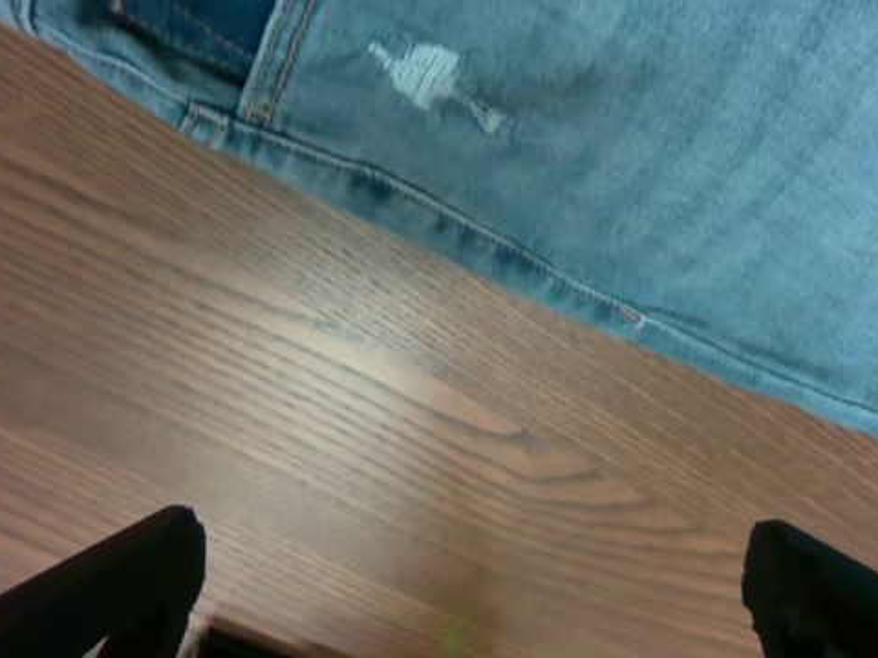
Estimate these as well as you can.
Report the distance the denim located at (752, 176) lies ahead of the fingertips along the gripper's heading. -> 5.0 inches.
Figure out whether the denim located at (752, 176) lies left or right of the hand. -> My answer: right.
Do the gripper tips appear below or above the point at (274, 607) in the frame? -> In the frame, the gripper tips are above the point at (274, 607).
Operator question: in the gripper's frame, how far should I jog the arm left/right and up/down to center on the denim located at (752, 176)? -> It's 3.6 inches right and 1.3 inches up in the gripper's frame.
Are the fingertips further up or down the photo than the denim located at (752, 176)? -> The fingertips are further down in the photo.
